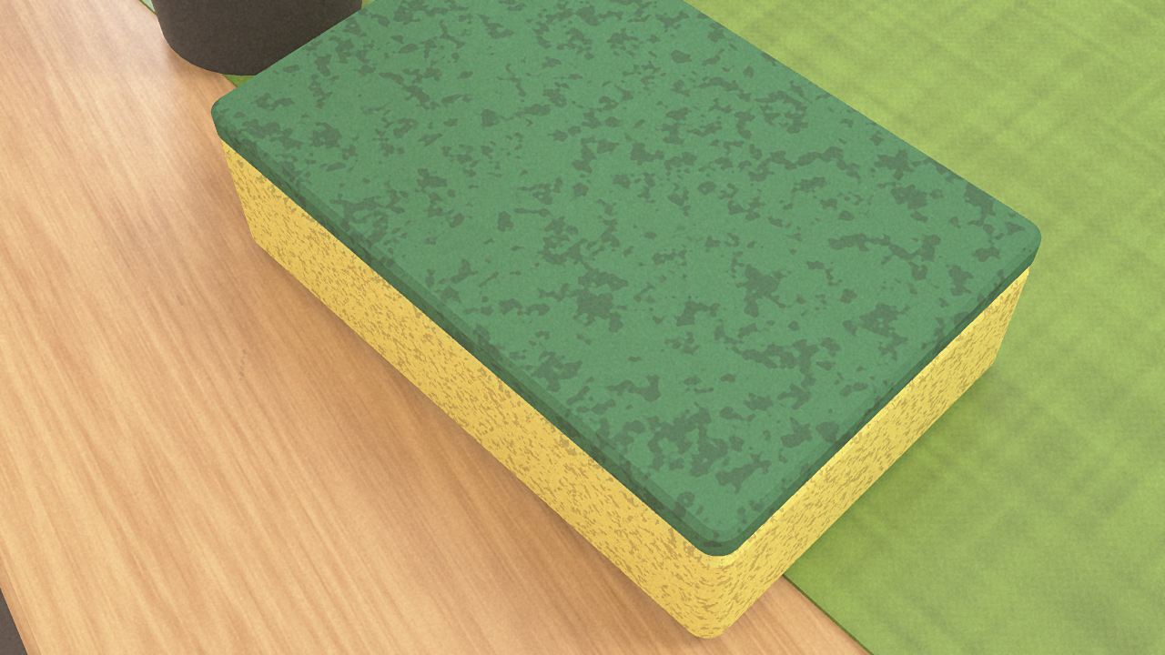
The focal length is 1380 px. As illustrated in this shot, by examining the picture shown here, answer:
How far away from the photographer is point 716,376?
18.0 centimetres

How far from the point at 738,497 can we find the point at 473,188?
62 millimetres

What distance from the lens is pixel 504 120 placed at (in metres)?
0.208

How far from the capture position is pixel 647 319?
186mm

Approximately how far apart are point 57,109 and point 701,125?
0.128 metres

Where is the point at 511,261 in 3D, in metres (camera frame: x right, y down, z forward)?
(-0.010, -0.009, 0.192)

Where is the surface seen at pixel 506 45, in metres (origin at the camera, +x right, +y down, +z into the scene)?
(-0.012, -0.044, 0.217)

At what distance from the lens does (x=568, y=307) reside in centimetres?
18.7

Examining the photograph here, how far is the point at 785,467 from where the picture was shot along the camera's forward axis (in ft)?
0.564

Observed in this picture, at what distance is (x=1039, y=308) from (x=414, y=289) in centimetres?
10.4

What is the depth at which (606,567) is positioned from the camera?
0.201m

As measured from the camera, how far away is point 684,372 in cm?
18.0

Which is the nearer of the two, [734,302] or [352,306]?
[734,302]

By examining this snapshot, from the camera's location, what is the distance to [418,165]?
0.203m

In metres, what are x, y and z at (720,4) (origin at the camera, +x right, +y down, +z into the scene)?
(0.027, -0.063, 0.270)

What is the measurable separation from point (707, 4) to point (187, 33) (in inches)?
3.91

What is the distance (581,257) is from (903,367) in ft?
0.152

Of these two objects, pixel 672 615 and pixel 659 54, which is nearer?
pixel 672 615

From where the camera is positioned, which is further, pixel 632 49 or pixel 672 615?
pixel 632 49

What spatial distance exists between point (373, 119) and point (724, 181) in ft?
0.177

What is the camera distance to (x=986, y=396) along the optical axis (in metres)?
0.216
